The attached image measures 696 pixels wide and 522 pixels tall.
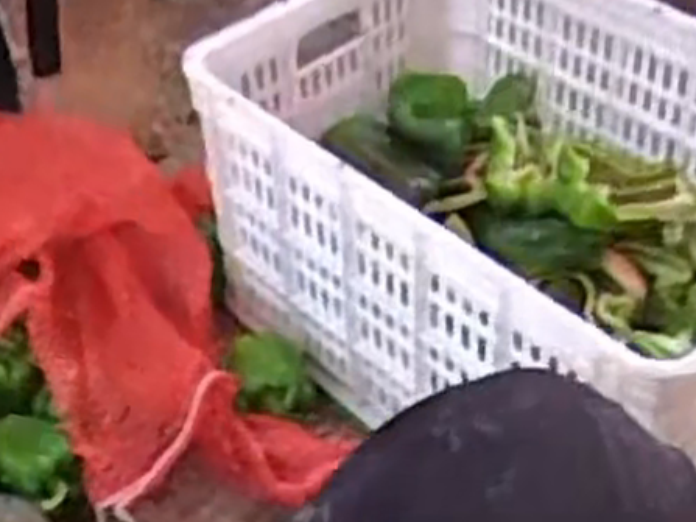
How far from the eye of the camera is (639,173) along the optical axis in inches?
41.03

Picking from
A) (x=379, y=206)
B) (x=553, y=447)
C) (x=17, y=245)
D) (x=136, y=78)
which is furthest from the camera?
(x=136, y=78)

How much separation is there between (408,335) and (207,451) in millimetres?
202

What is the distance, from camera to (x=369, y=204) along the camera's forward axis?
0.879m

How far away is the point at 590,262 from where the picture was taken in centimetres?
102.2

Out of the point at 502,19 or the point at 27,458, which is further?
the point at 502,19

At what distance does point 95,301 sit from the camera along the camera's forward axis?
109.3 cm

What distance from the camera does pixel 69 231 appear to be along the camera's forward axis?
3.626 ft

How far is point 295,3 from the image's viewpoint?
1.035 metres

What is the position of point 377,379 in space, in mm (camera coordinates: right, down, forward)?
(25, 100, 1018)

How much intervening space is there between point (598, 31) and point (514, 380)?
0.527 meters

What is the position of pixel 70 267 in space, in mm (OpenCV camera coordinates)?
(-255, 6, 1102)

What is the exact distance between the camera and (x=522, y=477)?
58.2 cm

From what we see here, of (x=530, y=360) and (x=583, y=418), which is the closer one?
(x=583, y=418)

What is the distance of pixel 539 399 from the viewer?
61.6cm

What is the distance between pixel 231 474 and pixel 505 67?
47.6cm

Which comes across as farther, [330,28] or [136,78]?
[136,78]

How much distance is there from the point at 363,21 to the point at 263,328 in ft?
0.986

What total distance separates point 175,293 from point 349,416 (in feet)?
0.652

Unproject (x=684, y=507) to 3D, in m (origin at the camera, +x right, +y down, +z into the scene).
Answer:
(0.159, 0.116, 0.572)

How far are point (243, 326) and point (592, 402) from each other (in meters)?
0.590

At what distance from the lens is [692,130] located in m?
1.037

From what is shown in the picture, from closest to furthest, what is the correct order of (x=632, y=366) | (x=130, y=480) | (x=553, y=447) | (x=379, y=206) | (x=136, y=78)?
1. (x=553, y=447)
2. (x=632, y=366)
3. (x=379, y=206)
4. (x=130, y=480)
5. (x=136, y=78)
